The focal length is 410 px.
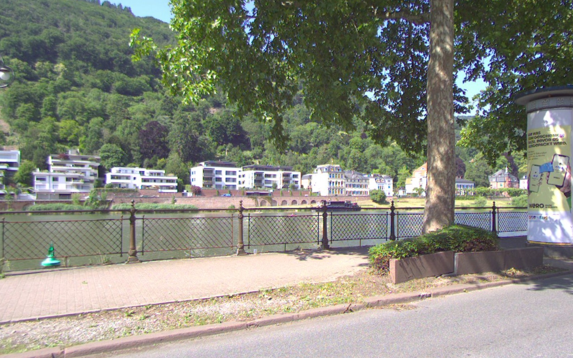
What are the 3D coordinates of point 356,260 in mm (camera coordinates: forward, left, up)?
(8708, -1507, -1690)

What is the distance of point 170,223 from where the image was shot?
30.4 feet

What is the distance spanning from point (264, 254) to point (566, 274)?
6.42m

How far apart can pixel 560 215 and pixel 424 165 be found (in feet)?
14.8

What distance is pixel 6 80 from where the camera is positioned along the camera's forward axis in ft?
24.5

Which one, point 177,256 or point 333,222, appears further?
point 333,222

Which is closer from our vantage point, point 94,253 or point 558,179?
point 94,253

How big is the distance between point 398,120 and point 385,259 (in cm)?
1149

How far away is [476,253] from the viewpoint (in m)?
8.05

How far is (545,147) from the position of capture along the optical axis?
10.7m

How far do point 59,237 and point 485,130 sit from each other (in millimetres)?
21678

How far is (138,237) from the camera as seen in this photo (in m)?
9.15

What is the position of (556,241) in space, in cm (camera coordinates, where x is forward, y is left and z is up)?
(1045, -705, -156)

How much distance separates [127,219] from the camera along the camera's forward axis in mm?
8852

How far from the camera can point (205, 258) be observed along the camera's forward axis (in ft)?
29.6

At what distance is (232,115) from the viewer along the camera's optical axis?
9.98 m

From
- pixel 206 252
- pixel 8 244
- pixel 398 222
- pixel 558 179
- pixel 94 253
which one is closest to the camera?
pixel 8 244

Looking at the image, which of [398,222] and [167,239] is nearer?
[167,239]

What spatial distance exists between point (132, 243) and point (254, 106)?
3926 millimetres

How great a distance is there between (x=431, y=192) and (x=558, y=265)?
3.24m

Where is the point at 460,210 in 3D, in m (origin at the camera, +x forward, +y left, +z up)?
(13.97, -6.02, -1.06)

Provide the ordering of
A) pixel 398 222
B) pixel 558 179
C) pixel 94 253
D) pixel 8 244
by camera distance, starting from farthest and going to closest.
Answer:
1. pixel 398 222
2. pixel 558 179
3. pixel 94 253
4. pixel 8 244

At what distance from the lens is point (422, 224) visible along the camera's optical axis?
895 cm
